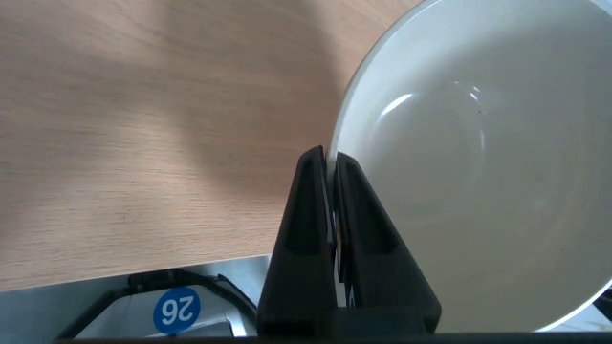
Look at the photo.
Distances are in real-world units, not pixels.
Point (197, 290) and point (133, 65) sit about 62.6 centimetres from each other.
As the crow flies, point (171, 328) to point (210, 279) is 11.8 centimetres.
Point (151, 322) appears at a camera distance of 60.6 centimetres.
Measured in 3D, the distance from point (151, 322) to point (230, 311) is 17.2 centimetres.
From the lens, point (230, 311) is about 71.4 centimetres away.
